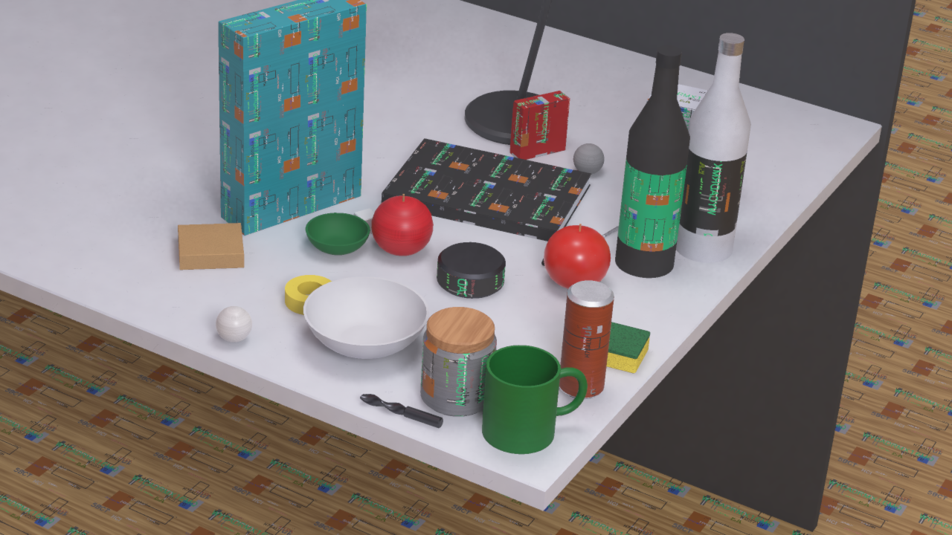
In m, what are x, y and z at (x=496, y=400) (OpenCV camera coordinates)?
(0.022, 0.146, 2.184)

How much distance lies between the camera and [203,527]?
325.3 centimetres

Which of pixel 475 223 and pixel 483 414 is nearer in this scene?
pixel 483 414

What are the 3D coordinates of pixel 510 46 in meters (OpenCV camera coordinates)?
(0.053, -0.342, 3.084)

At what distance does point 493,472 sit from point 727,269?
534mm

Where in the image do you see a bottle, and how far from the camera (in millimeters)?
[654, 177], 2457 millimeters

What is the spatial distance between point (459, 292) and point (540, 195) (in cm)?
25.6

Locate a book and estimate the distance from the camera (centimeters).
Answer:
(490,189), 266.8 centimeters

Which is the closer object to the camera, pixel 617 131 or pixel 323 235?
pixel 323 235

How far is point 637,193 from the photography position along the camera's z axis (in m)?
2.48

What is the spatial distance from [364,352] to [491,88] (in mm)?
765

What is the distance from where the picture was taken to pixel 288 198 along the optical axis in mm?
2585

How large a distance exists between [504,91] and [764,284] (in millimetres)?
561

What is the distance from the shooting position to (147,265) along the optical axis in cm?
249.4

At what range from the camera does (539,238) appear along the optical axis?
2599 millimetres

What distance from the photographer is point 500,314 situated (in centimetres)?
244.4

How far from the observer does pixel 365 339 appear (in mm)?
2375

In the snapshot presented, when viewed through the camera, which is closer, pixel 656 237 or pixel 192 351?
pixel 192 351

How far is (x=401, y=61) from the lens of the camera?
118.87 inches
